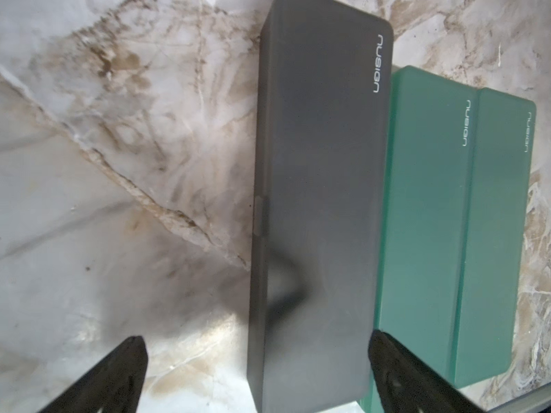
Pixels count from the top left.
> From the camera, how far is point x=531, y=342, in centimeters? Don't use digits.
twenty-six centimetres
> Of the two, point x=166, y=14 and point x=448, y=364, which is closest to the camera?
point x=166, y=14
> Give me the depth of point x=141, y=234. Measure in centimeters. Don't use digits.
eleven centimetres
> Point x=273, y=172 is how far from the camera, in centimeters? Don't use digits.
ten centimetres
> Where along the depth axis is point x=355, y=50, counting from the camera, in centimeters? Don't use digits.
twelve centimetres
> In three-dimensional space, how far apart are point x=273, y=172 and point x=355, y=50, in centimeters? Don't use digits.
seven centimetres
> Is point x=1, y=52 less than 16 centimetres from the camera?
yes
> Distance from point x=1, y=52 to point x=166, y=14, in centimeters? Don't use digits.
seven centimetres
